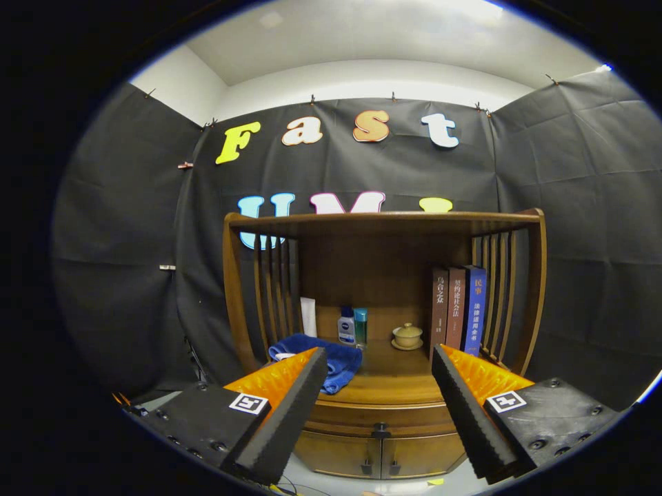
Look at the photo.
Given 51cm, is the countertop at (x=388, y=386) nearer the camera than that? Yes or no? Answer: Yes.
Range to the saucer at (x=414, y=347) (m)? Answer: 0.525m.
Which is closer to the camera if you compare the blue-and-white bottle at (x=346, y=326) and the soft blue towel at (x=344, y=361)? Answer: The soft blue towel.
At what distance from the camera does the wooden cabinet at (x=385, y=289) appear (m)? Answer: 0.646m.
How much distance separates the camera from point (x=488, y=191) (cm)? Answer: 95.7cm.
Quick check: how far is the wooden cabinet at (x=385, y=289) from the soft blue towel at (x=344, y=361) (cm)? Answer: 29.4cm.
